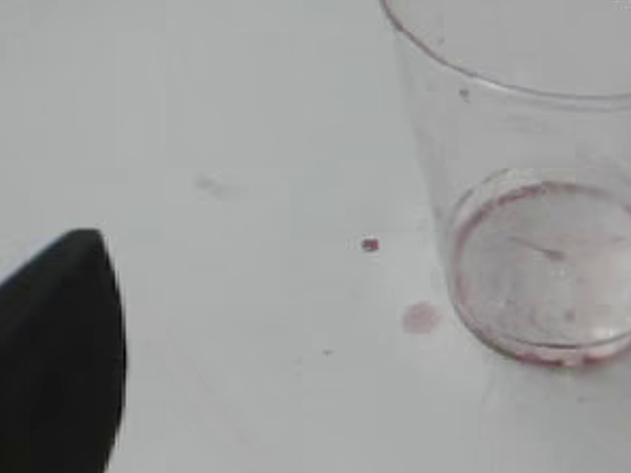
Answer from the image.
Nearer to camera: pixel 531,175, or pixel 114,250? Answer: Pixel 531,175.
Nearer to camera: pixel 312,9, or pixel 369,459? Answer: Pixel 369,459.
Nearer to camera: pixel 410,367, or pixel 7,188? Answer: Pixel 410,367.
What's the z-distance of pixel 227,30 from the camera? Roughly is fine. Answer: 31 centimetres.
